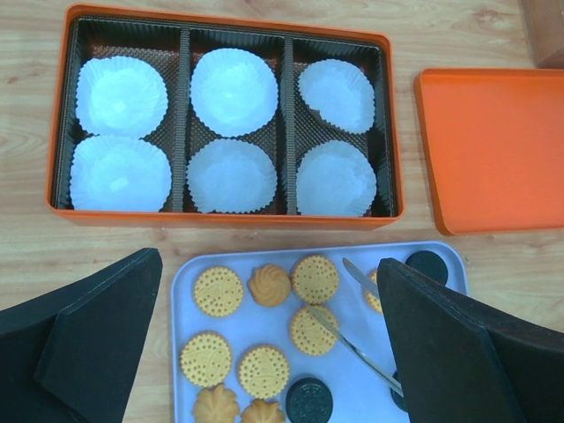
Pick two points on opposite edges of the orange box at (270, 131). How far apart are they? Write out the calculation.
True size: about 32.2 cm
Opposite edges: (54, 111), (397, 143)
Size in pixels = sqrt((397 - 54)^2 + (143 - 111)^2) = 344 px
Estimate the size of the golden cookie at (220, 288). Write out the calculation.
True size: about 4.6 cm
Opposite edges: (200, 309), (235, 274)
Size in pixels = sqrt((235 - 200)^2 + (309 - 274)^2) = 49 px
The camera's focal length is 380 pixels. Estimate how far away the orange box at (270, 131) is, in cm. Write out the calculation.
Depth = focal length * true size / size in pixels = 380 * 32.2 / 344 = 35.6 cm
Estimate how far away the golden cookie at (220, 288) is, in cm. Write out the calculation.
Depth = focal length * true size / size in pixels = 380 * 4.6 / 49 = 35.7 cm
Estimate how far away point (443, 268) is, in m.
0.40
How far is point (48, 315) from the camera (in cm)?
8.2
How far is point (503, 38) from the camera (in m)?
0.49
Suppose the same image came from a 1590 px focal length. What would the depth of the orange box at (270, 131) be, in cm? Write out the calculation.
Depth = focal length * true size / size in pixels = 1590 * 32.2 / 344 = 148.8 cm
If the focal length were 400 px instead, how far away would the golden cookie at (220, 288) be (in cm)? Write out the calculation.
Depth = focal length * true size / size in pixels = 400 * 4.6 / 49 = 37.6 cm
